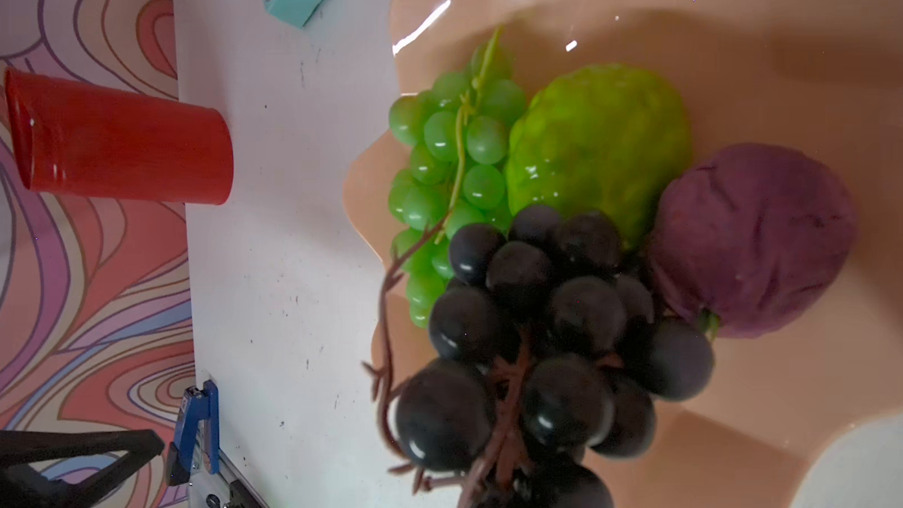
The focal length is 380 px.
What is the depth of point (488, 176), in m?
0.161
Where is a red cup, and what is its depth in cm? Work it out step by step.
Location: (116, 143)
Edges: (105, 197), (126, 92)
Size in the image = sqrt((126 - 105)**2 + (197 - 92)**2) = 107 px
Physical size ~ 10.0 cm
Distance from the camera = focal length * physical size / size in the image = 380 * 10.0 / 107 = 35.5 cm
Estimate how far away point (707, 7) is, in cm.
13.3
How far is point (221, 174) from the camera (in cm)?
43.5
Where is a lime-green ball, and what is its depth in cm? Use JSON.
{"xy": [598, 138], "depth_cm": 13.1}
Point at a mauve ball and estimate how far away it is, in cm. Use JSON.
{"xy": [756, 236], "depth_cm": 10.3}
